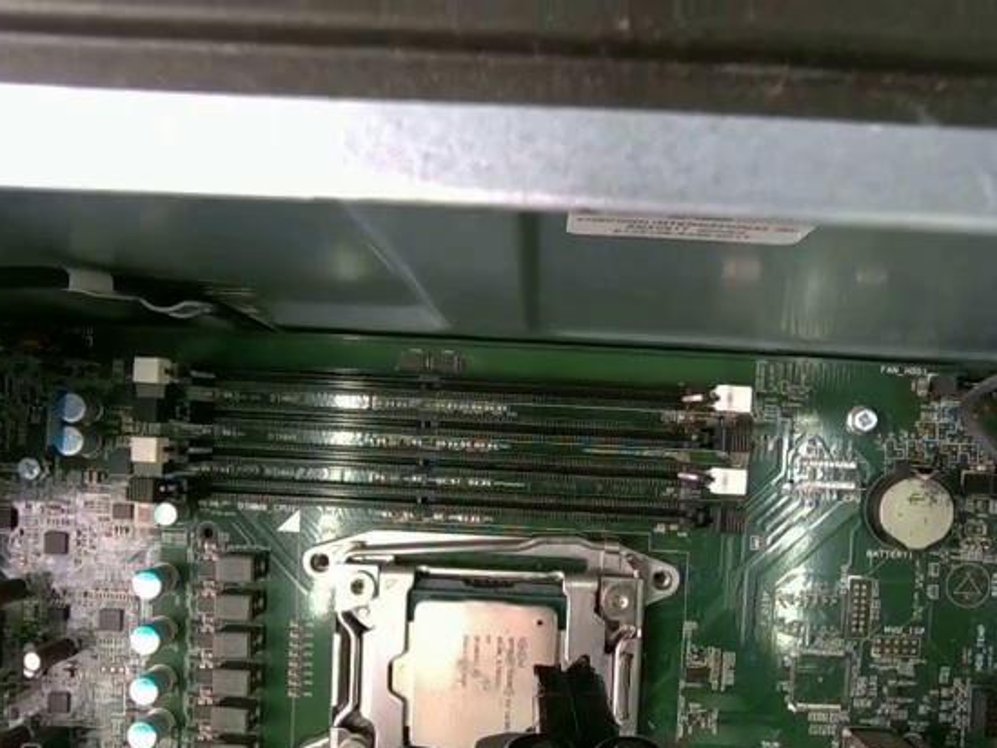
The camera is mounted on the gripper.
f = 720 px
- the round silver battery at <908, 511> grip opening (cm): 2
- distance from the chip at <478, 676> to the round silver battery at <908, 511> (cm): 12
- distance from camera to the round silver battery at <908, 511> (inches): 7
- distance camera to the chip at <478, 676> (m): 0.19
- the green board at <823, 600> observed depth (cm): 20
